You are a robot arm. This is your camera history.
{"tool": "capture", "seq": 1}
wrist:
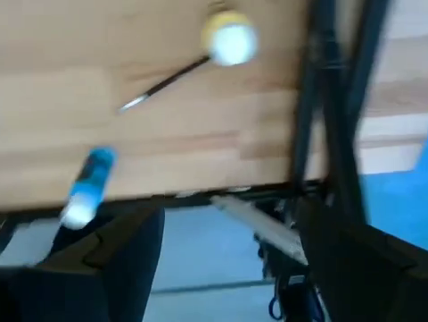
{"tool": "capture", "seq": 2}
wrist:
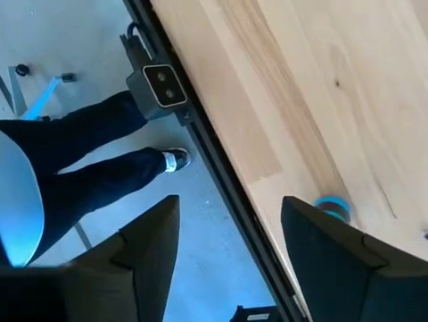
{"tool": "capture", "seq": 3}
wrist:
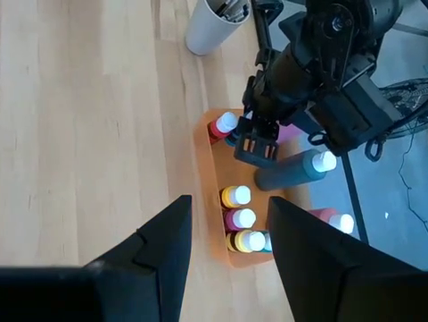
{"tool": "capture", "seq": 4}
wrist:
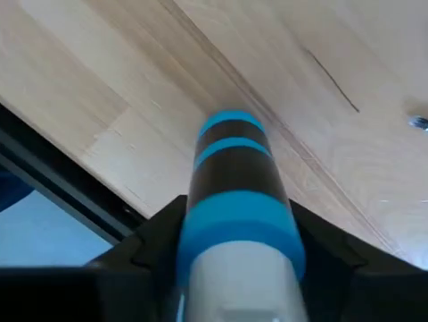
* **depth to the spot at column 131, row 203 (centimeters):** 16.5
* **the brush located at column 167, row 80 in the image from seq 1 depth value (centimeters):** 31.0
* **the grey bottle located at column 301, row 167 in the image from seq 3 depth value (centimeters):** 44.9
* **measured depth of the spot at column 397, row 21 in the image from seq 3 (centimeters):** 268.7
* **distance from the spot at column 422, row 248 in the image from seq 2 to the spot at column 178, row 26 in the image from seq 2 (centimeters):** 30.5
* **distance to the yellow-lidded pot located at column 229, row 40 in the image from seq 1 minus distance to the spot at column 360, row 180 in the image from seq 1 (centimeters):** -4.1
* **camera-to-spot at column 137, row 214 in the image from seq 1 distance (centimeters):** 8.7
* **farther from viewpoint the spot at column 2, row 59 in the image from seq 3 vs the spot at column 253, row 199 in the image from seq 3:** spot at column 253, row 199 in the image from seq 3
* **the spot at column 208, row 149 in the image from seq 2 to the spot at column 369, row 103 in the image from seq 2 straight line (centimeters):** 16.0
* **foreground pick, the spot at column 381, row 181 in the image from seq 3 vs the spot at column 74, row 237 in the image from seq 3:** spot at column 74, row 237 in the image from seq 3
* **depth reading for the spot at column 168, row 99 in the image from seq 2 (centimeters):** 27.5
